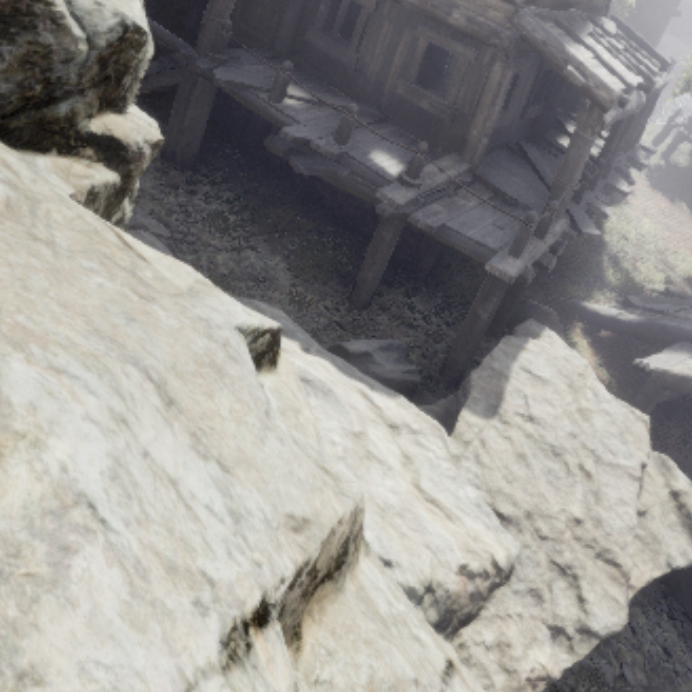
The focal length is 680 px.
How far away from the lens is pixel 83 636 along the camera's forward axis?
1.49 meters

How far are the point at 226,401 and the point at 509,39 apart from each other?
11.1 m

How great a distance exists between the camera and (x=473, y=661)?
6814 millimetres

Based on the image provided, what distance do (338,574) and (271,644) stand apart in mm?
931

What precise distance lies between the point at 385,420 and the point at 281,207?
6.86 metres

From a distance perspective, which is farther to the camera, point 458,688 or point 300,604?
point 458,688

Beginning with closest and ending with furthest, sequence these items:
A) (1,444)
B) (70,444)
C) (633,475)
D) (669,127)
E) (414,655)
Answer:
(1,444) < (70,444) < (414,655) < (633,475) < (669,127)

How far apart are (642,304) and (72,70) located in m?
15.8

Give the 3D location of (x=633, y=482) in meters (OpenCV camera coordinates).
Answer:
(3.94, 1.80, 9.13)

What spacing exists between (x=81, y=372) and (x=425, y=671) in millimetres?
1714

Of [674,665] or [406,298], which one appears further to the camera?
[406,298]

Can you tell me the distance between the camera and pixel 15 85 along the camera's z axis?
436 cm

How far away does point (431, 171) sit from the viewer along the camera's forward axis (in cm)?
1207

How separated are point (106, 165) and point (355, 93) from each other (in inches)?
363

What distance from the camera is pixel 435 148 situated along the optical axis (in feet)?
43.0

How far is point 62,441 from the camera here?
1.89m

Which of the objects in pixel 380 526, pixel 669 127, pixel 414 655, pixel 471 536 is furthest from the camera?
pixel 669 127

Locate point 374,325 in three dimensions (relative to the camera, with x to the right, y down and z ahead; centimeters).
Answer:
(59, -45, 1264)

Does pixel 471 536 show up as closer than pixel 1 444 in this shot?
No

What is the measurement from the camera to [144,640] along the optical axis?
1.56m

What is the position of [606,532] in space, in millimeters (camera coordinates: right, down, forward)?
(3197, 2207, 8294)

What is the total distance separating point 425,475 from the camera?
26.4 feet

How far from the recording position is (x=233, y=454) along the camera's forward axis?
8.11ft
